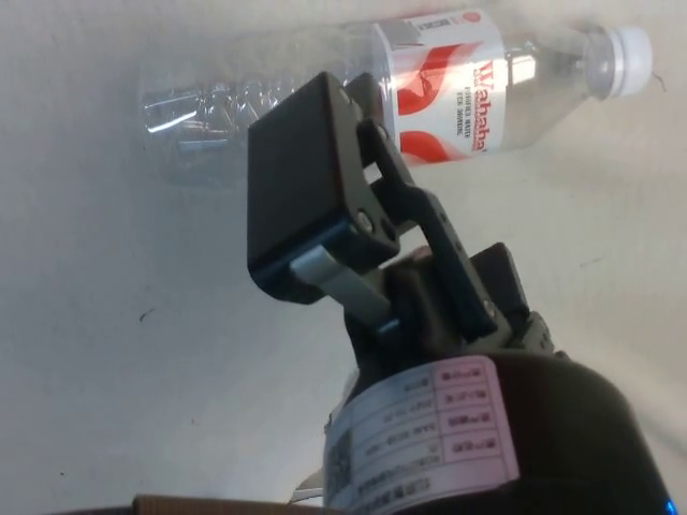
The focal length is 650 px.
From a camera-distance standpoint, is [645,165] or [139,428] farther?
[139,428]

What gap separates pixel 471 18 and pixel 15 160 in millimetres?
240

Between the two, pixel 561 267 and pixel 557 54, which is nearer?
pixel 557 54

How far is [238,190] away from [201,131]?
7.7cm

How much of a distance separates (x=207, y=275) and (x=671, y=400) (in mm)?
413

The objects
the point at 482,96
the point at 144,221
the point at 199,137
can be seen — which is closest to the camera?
the point at 482,96

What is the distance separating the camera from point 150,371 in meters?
0.472

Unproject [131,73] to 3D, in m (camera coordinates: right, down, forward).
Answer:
(-0.104, -0.095, 0.318)

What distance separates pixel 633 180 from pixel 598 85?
11.6cm

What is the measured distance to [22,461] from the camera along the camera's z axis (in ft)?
1.742

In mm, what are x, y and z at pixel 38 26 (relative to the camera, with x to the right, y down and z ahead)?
(-140, -110, 299)

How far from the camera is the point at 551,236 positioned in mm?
421

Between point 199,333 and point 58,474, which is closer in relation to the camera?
point 199,333

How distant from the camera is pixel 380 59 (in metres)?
0.273

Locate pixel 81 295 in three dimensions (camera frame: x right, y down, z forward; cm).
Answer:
(-16.7, 1.7, 41.5)

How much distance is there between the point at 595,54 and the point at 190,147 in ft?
0.621

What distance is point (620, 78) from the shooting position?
0.297 m

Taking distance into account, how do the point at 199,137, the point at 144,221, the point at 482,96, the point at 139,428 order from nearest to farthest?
1. the point at 482,96
2. the point at 199,137
3. the point at 144,221
4. the point at 139,428

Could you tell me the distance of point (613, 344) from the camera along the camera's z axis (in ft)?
1.659

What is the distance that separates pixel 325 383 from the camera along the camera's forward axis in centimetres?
50.3

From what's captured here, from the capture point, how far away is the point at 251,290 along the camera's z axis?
0.427 m

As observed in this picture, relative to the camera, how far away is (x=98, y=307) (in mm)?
423

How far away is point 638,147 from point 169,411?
14.82 inches
